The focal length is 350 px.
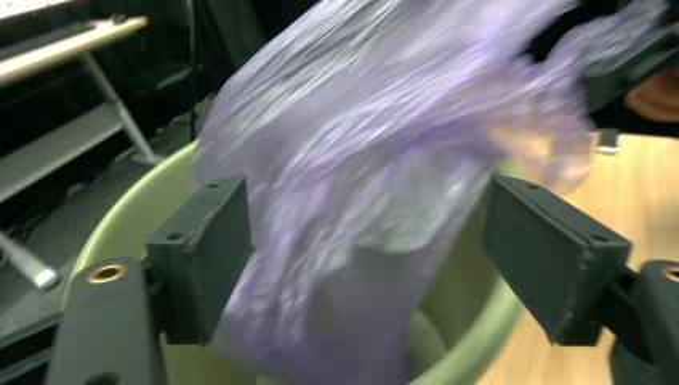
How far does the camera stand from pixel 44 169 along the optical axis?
62.92 inches

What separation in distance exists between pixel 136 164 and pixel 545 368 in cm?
222.0

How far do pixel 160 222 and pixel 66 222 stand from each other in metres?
1.92

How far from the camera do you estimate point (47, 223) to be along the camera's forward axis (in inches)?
67.53

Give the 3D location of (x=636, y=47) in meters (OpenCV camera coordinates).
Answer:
(0.125, -0.061, 0.146)

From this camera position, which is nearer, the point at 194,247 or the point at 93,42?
the point at 194,247

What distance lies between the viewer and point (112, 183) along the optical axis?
6.221ft

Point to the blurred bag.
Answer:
[377, 145]

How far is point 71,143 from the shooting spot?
1.69 meters

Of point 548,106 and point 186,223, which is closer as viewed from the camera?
point 186,223

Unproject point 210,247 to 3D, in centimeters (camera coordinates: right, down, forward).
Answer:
(-2.8, 1.2, 7.6)

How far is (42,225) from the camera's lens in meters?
1.72

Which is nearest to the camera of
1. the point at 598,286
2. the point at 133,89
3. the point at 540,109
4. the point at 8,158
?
the point at 598,286

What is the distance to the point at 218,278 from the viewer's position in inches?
3.18

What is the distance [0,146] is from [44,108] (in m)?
0.25

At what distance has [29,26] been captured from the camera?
1498 millimetres

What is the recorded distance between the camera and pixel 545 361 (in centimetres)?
27.7

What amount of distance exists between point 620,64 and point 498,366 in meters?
0.24

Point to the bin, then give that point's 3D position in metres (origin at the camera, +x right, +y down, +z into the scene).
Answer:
(128, 233), at (-0.120, 0.023, 0.198)
